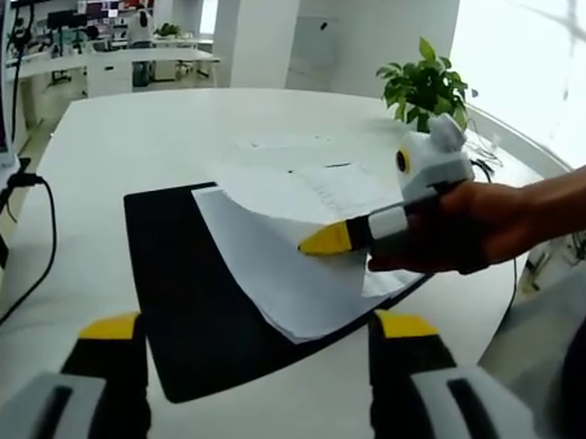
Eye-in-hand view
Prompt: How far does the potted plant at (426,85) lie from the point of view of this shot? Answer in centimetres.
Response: 84.1 centimetres

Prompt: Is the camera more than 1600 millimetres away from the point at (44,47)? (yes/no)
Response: Yes

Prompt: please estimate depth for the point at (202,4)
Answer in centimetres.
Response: 529.1 centimetres

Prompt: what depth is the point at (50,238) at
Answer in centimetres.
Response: 26.3 centimetres

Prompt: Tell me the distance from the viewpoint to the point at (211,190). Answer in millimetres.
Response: 432 millimetres

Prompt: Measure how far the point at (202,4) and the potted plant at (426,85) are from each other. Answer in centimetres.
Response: 736.0 centimetres

